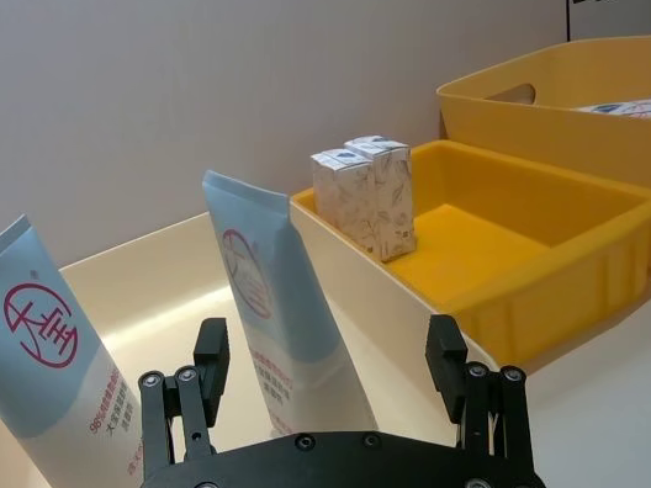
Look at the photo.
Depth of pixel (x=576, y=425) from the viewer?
0.257 meters

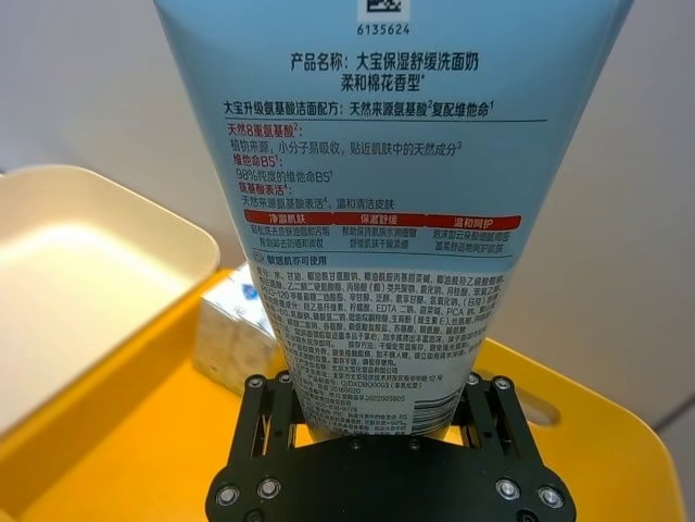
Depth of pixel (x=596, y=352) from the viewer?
0.307 meters

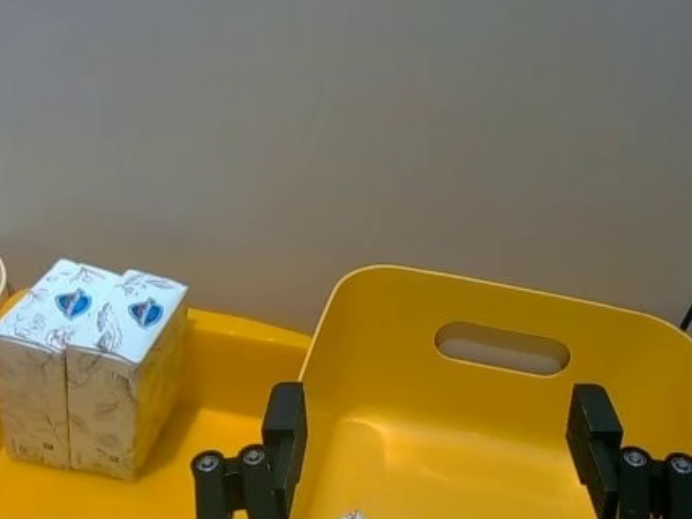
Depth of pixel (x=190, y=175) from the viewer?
0.348 meters

